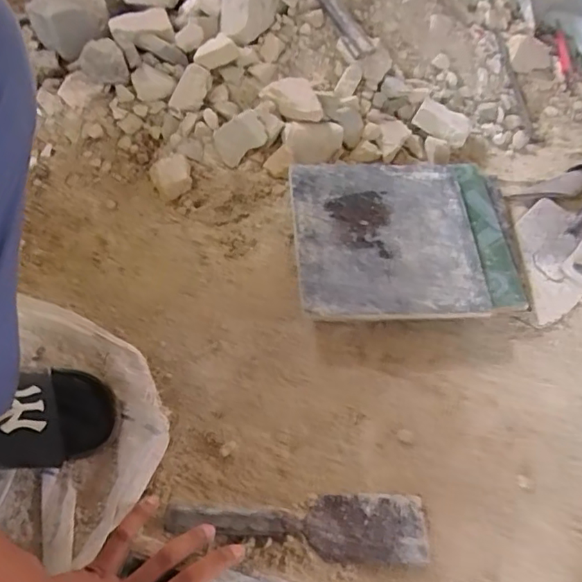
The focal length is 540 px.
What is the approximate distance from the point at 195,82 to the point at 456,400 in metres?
0.631

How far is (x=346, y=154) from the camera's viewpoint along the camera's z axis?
90.4 centimetres

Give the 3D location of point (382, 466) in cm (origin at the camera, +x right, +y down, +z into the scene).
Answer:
(10.4, 20.1, 62.2)

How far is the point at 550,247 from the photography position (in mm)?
816

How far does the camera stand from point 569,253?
0.800 metres

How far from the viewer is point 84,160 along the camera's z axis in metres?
0.847

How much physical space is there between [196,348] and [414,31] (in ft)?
2.292

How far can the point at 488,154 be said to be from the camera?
970 mm

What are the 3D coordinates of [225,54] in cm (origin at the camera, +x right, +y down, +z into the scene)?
(-10.6, -38.3, 88.0)

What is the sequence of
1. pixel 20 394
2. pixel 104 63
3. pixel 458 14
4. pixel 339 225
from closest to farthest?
pixel 20 394 < pixel 339 225 < pixel 104 63 < pixel 458 14

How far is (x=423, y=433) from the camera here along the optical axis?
0.646 m

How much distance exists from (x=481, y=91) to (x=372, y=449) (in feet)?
2.372

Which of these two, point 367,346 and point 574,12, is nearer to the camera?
point 367,346

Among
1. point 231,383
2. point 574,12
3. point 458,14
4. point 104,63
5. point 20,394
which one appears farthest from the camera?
point 574,12

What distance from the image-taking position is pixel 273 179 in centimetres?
85.6

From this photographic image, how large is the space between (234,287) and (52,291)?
0.237 metres

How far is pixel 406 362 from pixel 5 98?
1.777 feet

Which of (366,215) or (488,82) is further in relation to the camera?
(488,82)

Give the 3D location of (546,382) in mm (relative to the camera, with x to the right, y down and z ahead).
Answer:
(334, 119, 711)

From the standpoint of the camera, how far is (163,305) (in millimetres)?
711

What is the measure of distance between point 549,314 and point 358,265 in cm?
28.7

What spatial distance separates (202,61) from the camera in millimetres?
871

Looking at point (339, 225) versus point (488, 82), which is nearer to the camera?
point (339, 225)
